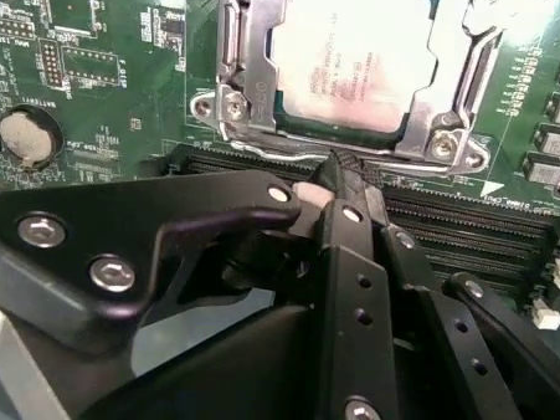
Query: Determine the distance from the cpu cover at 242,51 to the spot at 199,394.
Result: 11.4 cm
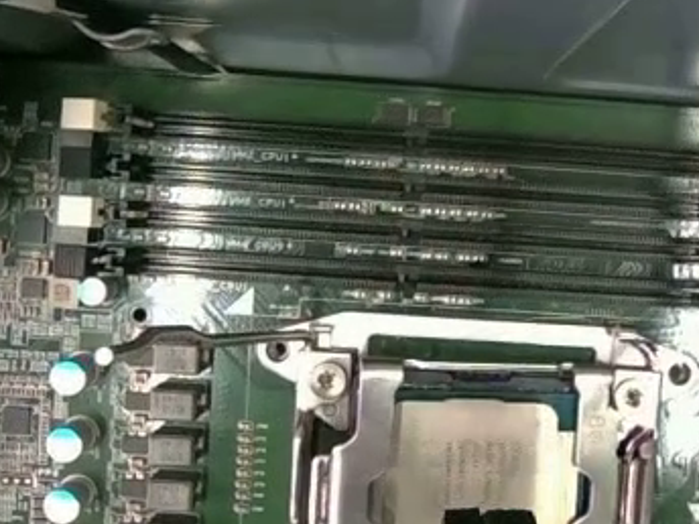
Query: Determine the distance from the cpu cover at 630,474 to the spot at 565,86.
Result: 9.0 cm
